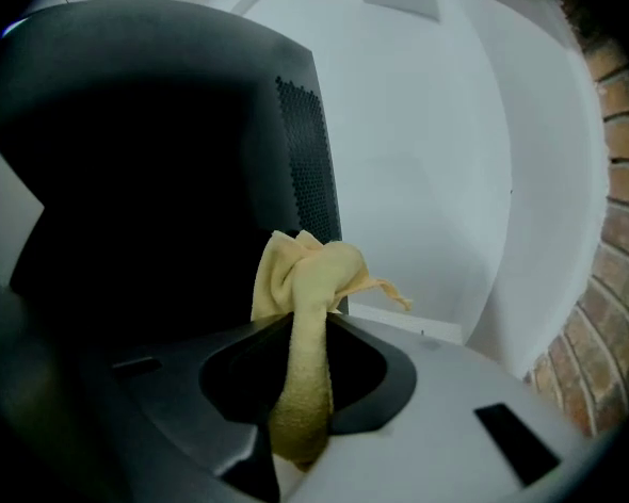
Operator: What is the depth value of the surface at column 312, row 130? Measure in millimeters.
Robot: 142mm
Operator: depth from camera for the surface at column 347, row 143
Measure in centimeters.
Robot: 36.9cm
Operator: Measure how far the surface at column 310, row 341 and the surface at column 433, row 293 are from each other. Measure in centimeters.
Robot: 41.2cm
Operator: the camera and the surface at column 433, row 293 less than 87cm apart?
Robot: Yes
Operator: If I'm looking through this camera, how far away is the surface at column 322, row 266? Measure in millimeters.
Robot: 113mm
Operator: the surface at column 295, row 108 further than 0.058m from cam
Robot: Yes
